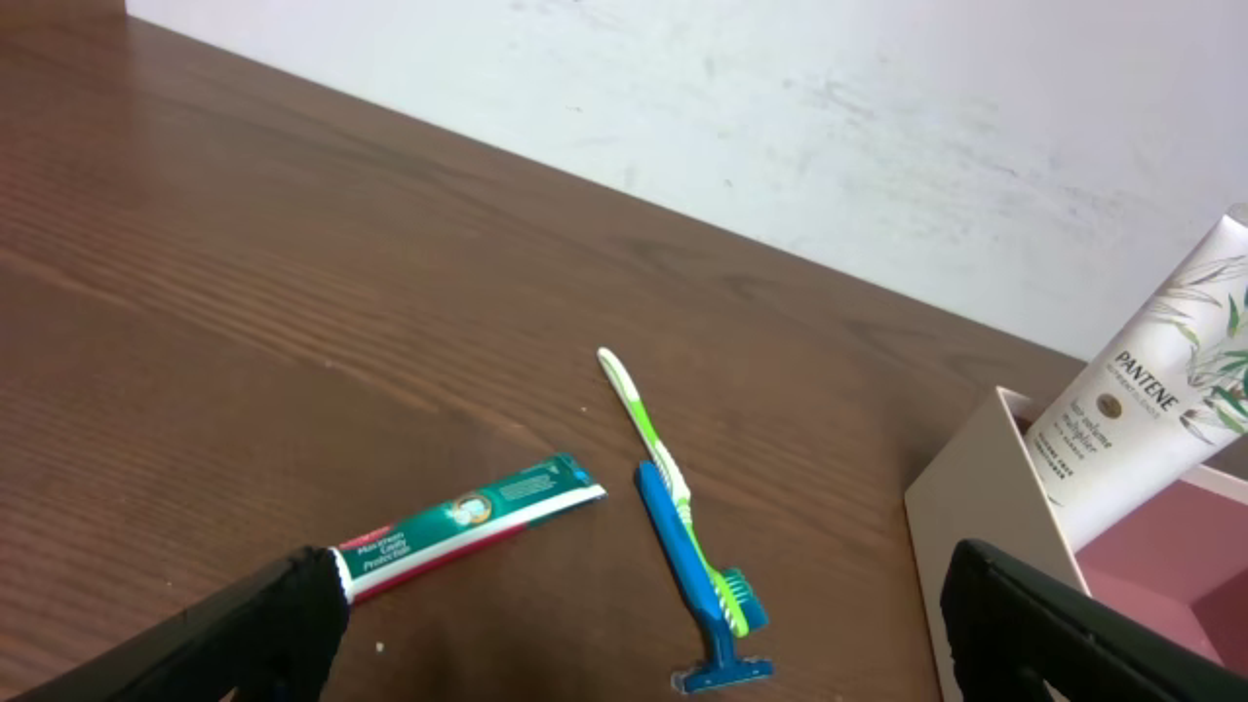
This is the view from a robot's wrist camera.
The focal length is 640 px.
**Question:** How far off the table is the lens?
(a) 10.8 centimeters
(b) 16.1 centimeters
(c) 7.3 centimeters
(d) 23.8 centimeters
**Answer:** (d) 23.8 centimeters

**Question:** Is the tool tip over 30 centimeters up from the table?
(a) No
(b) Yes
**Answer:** (a) No

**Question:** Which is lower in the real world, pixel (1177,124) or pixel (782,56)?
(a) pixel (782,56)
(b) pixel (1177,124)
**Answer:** (a) pixel (782,56)

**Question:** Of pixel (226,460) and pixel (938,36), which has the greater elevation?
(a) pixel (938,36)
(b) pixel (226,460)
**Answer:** (a) pixel (938,36)

